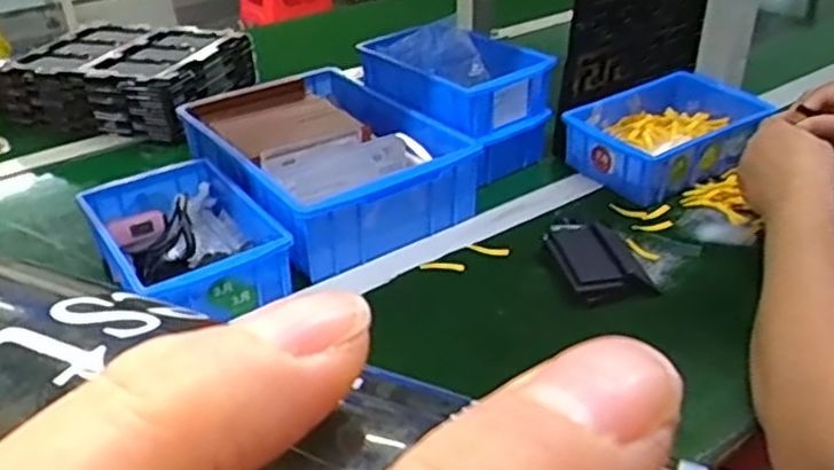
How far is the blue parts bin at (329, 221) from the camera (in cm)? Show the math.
Opposite edges: (177, 109), (474, 213)
Actual size ≈ 34.6 cm
Size in pixels = √((474 - 177)² + (213 - 109)²) = 315 px
Focal length ≈ 760 px
Distance = focal length · actual size / size in pixels = 760 · 34.6 / 315 = 83.5 cm
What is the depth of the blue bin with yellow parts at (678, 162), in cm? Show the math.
Opposite edges: (576, 170), (767, 102)
Actual size ≈ 24.6 cm
Size in pixels = √((767 - 576)² + (170 - 102)²) = 203 px
Distance = focal length · actual size / size in pixels = 760 · 24.6 / 203 = 92.1 cm
